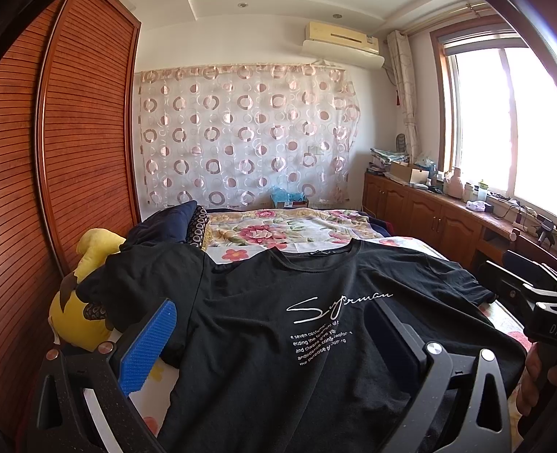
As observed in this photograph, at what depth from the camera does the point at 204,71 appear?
1.65m

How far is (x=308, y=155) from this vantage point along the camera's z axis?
6.819ft

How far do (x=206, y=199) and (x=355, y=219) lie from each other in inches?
53.93

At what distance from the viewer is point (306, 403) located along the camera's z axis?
0.15 m

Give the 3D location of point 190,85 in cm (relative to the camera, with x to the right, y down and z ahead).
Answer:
(-79.6, -132.7, 167.0)

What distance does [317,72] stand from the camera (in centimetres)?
179.0

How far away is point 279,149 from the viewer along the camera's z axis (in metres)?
2.03

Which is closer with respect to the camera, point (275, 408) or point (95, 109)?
point (275, 408)

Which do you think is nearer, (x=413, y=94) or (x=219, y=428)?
(x=219, y=428)

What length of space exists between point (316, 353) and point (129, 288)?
240 millimetres

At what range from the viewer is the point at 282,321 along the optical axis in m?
0.27

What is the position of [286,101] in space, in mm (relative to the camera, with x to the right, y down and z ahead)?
(84, -1172, 1871)

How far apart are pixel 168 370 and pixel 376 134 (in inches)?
98.61

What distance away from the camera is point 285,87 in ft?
5.98

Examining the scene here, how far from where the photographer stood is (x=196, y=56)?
62.24 inches

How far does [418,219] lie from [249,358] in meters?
1.71
